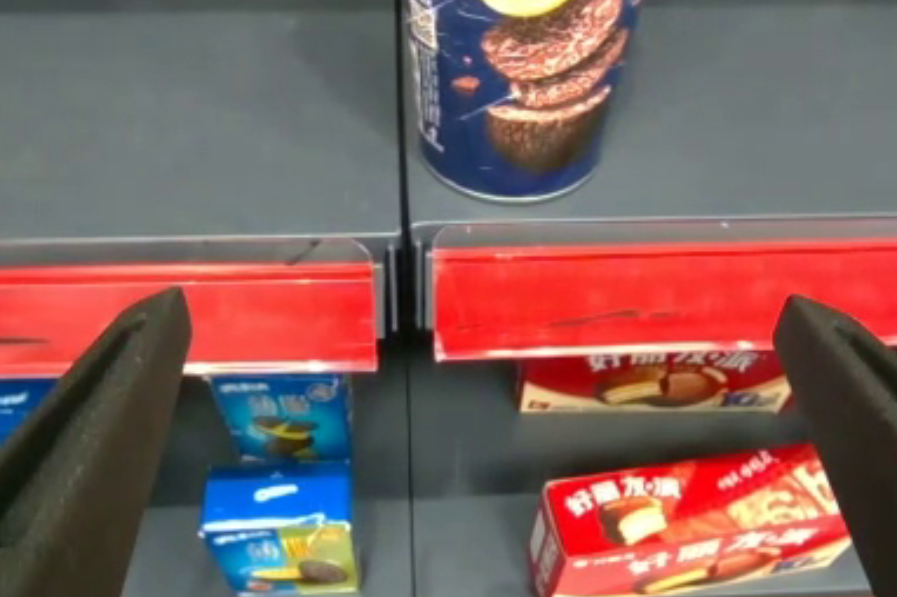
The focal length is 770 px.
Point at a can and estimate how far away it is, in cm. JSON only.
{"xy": [522, 78], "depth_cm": 22.9}
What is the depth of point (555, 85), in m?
0.23
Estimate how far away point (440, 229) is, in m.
0.26
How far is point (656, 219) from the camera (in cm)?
26.1
